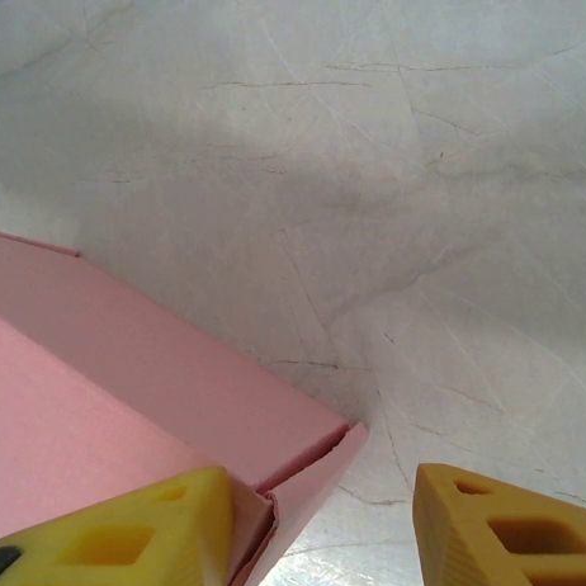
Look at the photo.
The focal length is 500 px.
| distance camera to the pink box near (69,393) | 10.7 centimeters |
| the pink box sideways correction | Left by 5.4 centimeters |
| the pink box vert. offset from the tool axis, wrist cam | Up by 0.8 centimeters |
